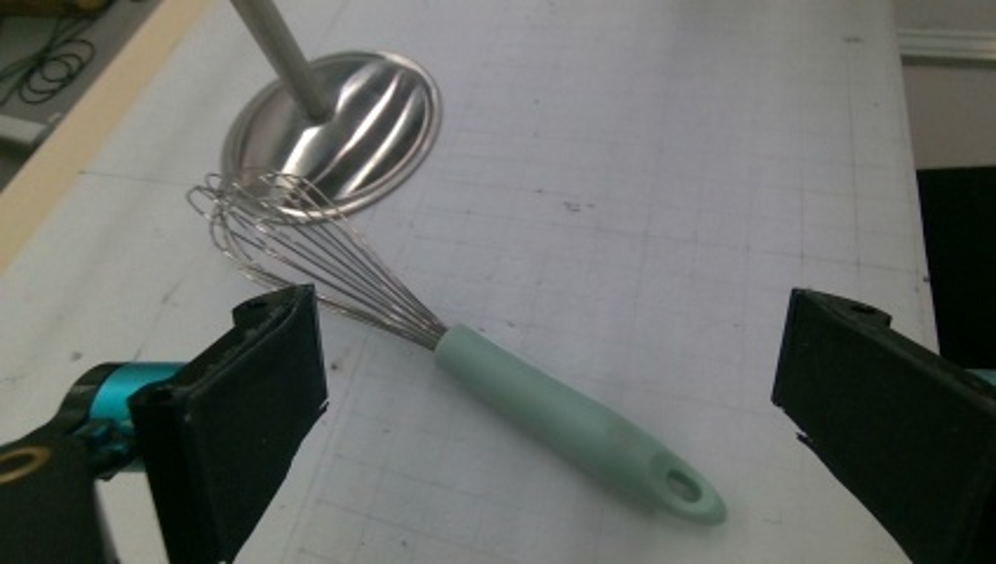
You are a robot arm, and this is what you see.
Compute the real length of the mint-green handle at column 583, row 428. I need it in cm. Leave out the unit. 12.6
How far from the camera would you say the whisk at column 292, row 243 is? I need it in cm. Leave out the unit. 29.2
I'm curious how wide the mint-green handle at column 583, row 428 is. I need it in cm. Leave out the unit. 2.5
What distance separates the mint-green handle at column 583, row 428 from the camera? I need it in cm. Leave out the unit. 19.7
